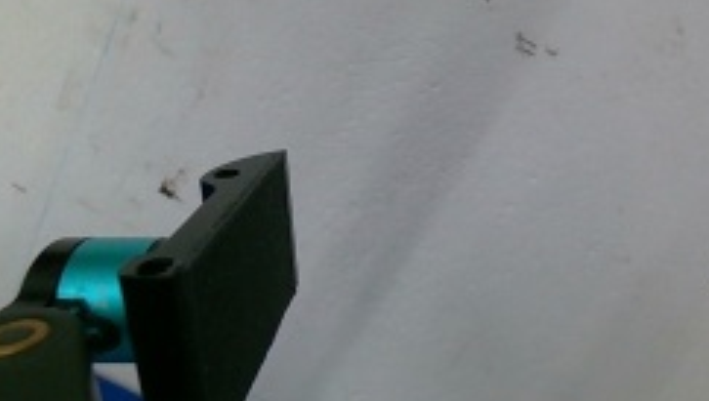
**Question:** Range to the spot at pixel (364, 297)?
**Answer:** 25.5 cm

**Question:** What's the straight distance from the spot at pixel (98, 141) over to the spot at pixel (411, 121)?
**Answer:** 11.9 cm

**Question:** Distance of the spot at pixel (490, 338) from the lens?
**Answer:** 25.1 cm

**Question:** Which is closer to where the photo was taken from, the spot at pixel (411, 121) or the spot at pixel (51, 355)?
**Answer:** the spot at pixel (51, 355)

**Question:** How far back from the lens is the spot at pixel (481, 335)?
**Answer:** 25.1 cm

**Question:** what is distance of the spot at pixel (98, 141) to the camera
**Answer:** 25.6 cm

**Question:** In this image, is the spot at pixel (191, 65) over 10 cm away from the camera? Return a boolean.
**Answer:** true

